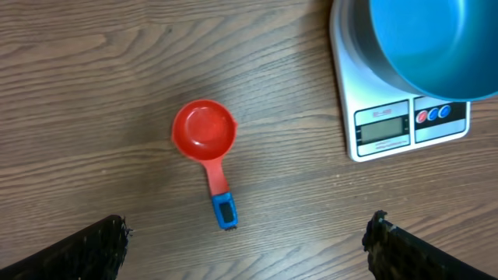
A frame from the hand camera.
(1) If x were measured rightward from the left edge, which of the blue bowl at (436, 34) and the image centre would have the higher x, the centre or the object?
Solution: The object.
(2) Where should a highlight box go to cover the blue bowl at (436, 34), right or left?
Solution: Right.
